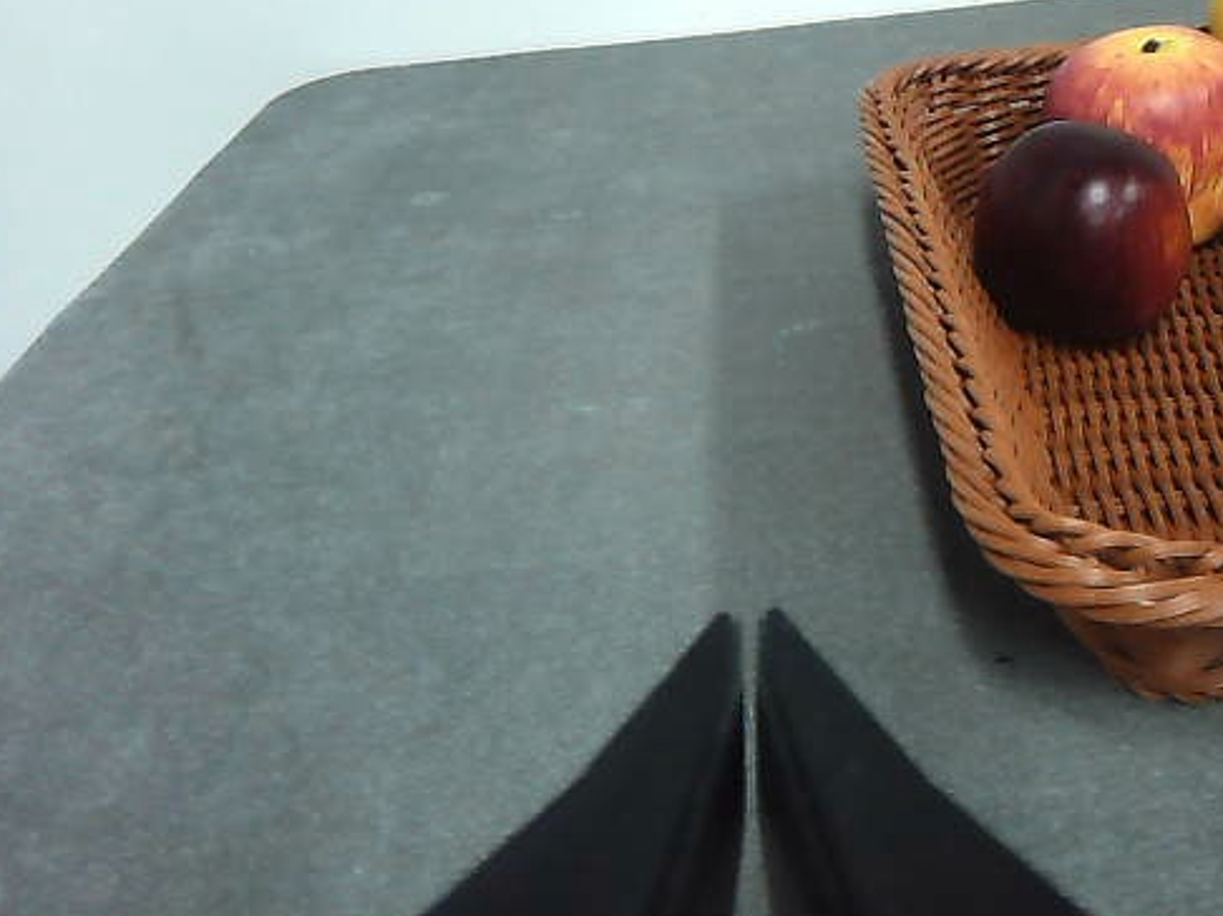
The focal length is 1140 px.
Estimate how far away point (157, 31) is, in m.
0.688
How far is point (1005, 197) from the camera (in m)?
0.342
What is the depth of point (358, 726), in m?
0.271
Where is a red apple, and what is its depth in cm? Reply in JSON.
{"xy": [1171, 86], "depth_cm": 35.9}
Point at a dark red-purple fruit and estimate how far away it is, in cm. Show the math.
Location: (1080, 225)
Endpoints: (1082, 122), (1082, 338)
Span in pixels = 338 - 122 = 216 px
Physical span ~ 6.4 cm
Depth = focal length * physical span / span in pixels = 1140 * 6.4 / 216 = 33.8 cm
